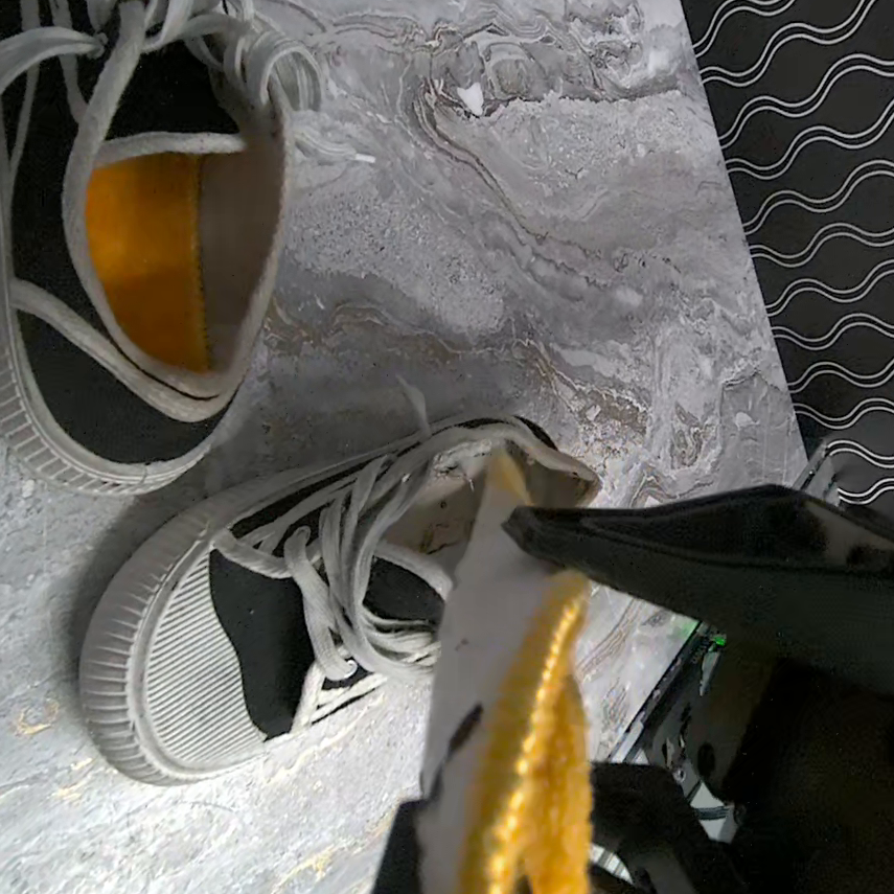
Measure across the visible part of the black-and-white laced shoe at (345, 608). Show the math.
Physical size: about 9.1 cm
Endpoints: (272, 475), (385, 681)
Size in the image = sqrt((385 - 272)^2 + (681 - 475)^2) = 235 px
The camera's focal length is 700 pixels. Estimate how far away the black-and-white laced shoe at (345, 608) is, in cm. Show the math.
Distance from the camera = focal length * physical size / size in the image = 700 * 9.1 / 235 = 27.1 cm
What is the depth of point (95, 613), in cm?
25.9
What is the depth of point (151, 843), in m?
0.280
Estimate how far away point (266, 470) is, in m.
0.321
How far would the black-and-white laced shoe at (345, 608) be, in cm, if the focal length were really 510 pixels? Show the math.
Distance from the camera = focal length * physical size / size in the image = 510 * 9.1 / 235 = 19.7 cm
